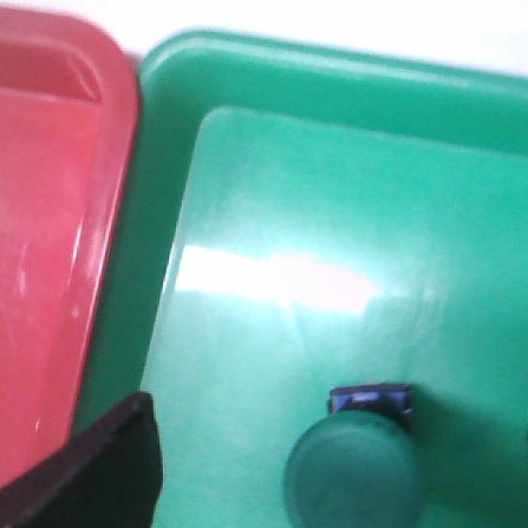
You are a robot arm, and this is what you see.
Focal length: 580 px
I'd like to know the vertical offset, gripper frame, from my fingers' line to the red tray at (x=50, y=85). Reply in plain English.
Nudge it 5.7 cm up.
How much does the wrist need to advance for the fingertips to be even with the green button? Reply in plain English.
The green button: 2.1 cm.
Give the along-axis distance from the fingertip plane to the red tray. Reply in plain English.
Estimated 15.9 cm.
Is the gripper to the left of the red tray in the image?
No
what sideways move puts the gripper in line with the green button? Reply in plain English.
Roughly 0.1 cm to the right.
